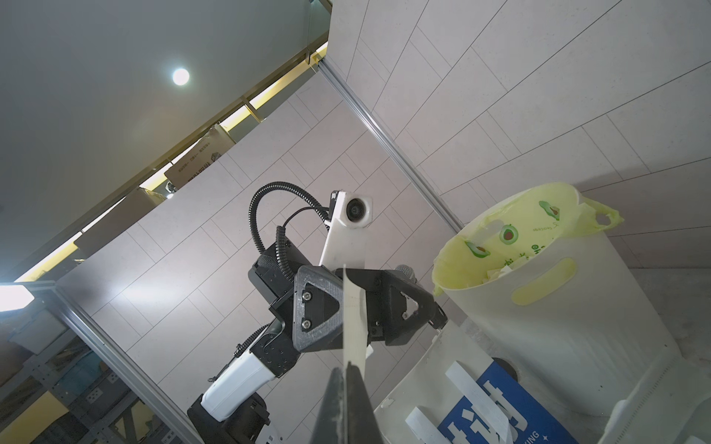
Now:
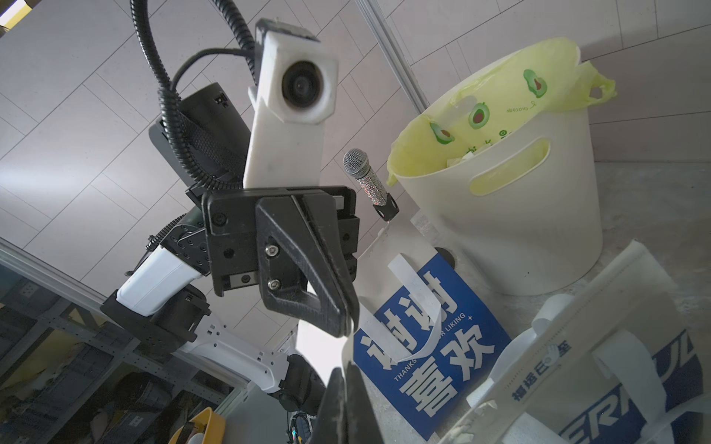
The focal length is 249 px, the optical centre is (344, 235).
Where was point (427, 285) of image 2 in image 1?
[489, 396]
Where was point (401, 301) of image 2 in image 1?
[464, 413]
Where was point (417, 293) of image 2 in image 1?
[480, 405]
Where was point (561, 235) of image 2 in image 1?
[622, 344]
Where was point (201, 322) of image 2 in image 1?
[261, 432]
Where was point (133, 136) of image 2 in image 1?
[225, 260]
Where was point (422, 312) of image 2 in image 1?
[489, 428]
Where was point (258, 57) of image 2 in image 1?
moved
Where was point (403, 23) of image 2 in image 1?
[430, 168]
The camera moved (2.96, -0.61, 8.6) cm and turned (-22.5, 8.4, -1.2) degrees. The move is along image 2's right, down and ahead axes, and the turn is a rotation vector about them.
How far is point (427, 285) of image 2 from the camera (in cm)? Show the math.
Match in image 1: (489, 396)
Lens distortion: small, but non-square pixels can throw off triangulation
Depth by eye ≈ 36.1 cm
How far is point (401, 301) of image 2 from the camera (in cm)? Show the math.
Match in image 1: (464, 413)
Lens distortion: small, but non-square pixels can throw off triangulation
Depth by eye ≈ 37.1 cm
